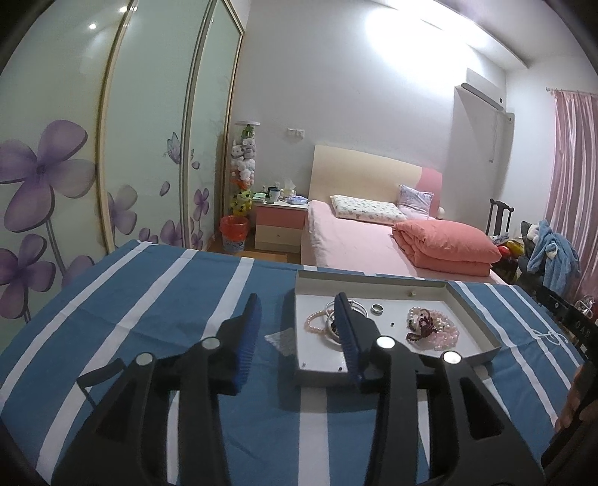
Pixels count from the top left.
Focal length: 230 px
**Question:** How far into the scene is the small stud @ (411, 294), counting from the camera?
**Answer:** Its depth is about 40.7 cm.

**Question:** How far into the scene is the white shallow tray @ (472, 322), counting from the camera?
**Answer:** Its depth is about 31.1 cm.

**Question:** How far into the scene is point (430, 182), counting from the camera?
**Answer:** Its depth is about 217.6 cm.

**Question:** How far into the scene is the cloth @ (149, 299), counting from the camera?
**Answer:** Its depth is about 30.3 cm.

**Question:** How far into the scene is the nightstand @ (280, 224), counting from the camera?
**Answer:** Its depth is about 207.1 cm.

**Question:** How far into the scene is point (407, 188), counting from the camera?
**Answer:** Its depth is about 212.7 cm.

